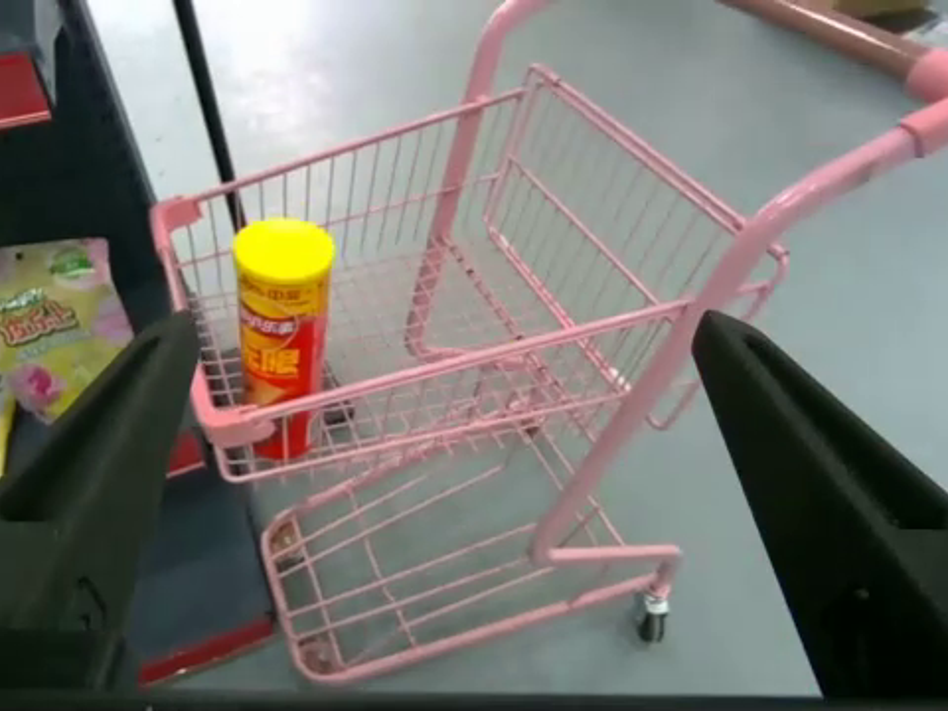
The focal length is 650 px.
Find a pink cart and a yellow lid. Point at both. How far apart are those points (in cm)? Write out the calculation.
Pink cart: at (445, 532), depth ~ 114.5 cm
Yellow lid: at (283, 247), depth ~ 43.3 cm
Gap across the image ~ 42.2 cm
Depth gap = 114.5 - 43.3 = 71.2 cm
Total distance = sqrt(gap across the image**2 + depth gap**2) = sqrt(42.2**2 + 71.2**2) = 82.8 cm
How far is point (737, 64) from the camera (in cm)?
262.0
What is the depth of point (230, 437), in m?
0.456
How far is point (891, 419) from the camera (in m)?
1.427
